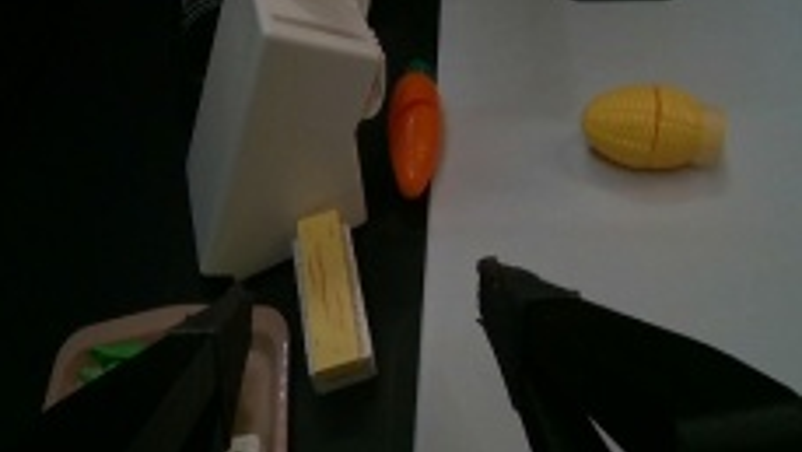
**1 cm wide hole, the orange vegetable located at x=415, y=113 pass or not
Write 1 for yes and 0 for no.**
0

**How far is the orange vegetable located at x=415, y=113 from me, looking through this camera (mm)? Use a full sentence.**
The distance between the lens and the orange vegetable located at x=415, y=113 is 356 mm.

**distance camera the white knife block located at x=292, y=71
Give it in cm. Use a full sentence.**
Measured from the camera, the white knife block located at x=292, y=71 is 26.5 cm away.

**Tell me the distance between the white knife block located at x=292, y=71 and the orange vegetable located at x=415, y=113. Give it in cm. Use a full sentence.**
The segment joining the white knife block located at x=292, y=71 and the orange vegetable located at x=415, y=113 has a length of 11.3 cm.

